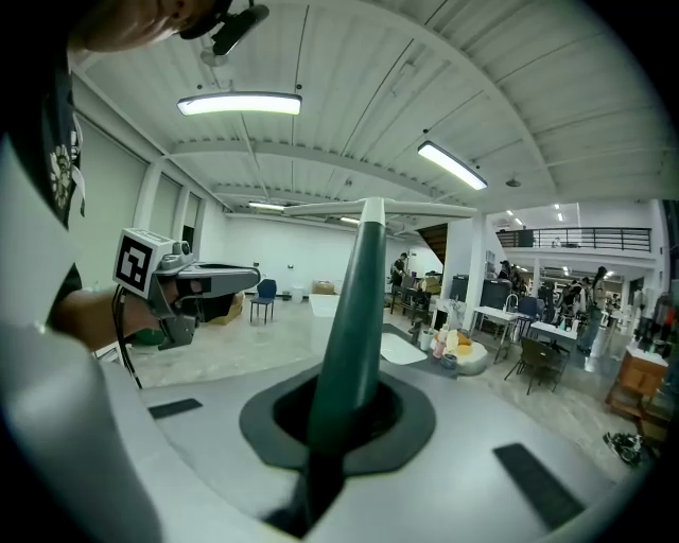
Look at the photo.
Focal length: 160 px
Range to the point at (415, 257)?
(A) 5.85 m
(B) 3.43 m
A
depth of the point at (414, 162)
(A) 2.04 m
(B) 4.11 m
A
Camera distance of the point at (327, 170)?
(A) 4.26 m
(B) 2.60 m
B
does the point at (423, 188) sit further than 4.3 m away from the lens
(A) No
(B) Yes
A
